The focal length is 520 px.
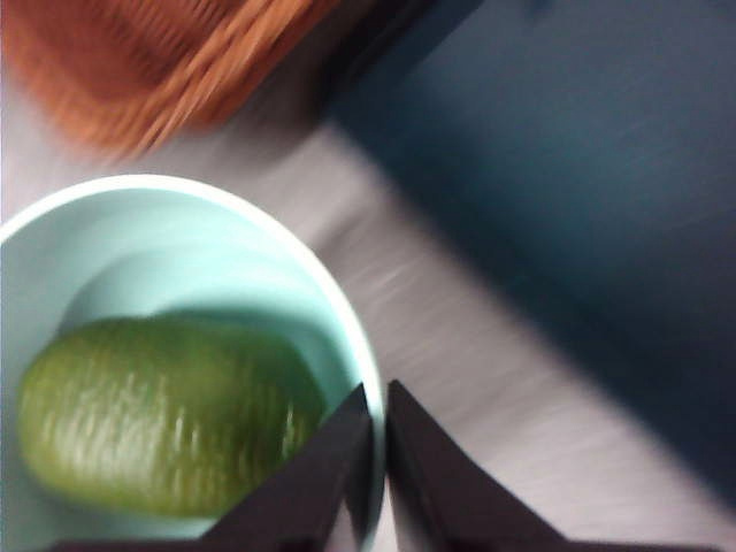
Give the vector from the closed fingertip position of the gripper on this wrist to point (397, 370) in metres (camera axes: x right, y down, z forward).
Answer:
(0.008, 0.012, 0.097)

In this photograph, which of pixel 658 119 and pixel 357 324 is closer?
pixel 357 324

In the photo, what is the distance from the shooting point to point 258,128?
240 millimetres

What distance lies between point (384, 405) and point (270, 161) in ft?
0.523

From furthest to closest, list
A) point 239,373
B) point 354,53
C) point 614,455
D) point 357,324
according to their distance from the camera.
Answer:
point 354,53
point 614,455
point 239,373
point 357,324

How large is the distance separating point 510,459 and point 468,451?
0.017 meters

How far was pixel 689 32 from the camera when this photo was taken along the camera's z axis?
20.9 centimetres

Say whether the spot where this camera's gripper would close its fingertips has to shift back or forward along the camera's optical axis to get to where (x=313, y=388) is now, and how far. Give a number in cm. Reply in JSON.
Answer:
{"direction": "forward", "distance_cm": 2.3}

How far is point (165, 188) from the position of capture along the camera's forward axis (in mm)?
120

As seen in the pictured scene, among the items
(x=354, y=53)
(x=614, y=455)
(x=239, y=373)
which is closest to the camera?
(x=239, y=373)

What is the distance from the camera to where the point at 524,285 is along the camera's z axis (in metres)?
0.212

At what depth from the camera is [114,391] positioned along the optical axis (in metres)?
0.126

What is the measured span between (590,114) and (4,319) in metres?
0.216

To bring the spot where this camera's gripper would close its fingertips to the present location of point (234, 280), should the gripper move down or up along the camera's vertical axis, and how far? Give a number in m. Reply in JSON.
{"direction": "up", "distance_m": 0.028}

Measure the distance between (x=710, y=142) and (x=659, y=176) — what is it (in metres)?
0.023

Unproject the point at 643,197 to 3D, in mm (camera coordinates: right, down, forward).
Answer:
(106, -31, 208)

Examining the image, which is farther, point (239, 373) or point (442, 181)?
point (442, 181)

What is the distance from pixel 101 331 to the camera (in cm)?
13.8

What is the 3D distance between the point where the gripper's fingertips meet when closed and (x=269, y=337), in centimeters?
4.1

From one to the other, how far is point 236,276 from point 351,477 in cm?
8.6

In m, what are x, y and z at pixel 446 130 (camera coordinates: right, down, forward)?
(0.030, -0.062, 0.223)

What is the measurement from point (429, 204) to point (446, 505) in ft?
0.530

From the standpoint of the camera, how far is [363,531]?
103 mm

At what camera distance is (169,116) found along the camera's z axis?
0.183 m

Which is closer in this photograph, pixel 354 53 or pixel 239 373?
pixel 239 373

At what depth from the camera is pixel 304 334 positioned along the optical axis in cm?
15.2

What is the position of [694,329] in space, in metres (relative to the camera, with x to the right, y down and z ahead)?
(0.122, 0.021, 0.201)
